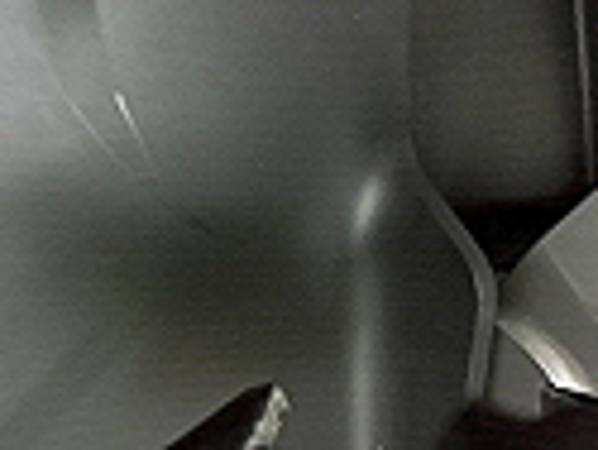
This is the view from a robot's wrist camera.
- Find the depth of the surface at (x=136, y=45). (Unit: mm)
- About 142 mm.
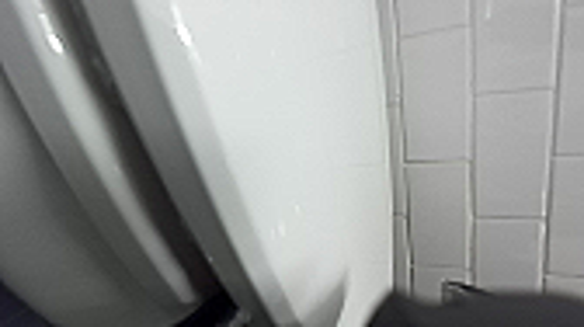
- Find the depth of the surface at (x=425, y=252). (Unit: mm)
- About 456 mm.
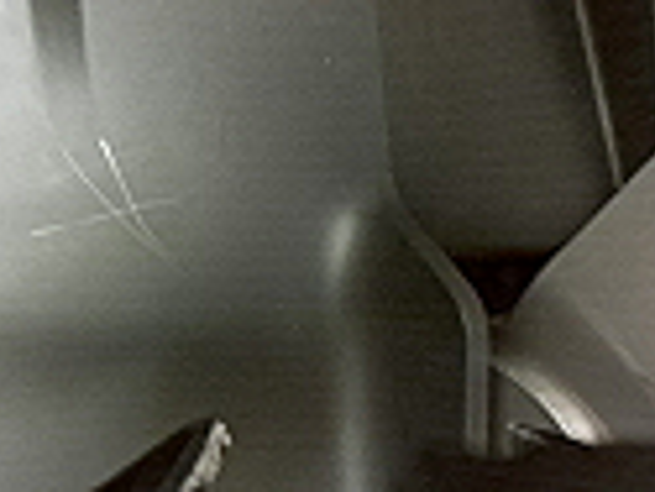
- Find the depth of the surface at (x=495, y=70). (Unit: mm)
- About 292 mm.
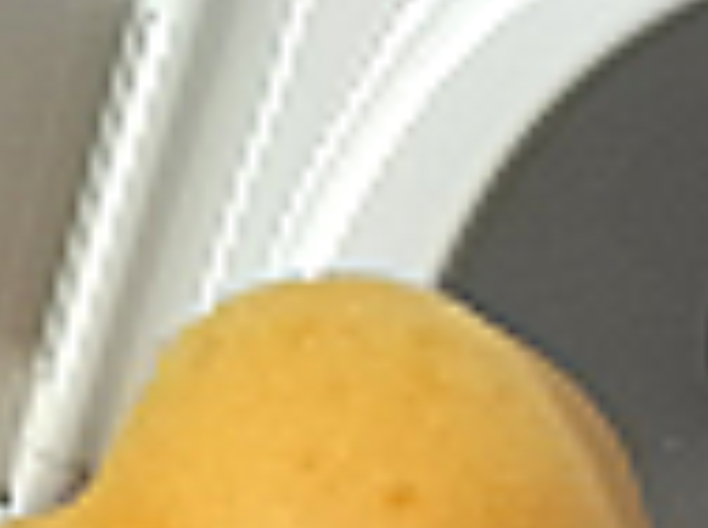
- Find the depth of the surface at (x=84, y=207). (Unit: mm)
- About 216 mm.
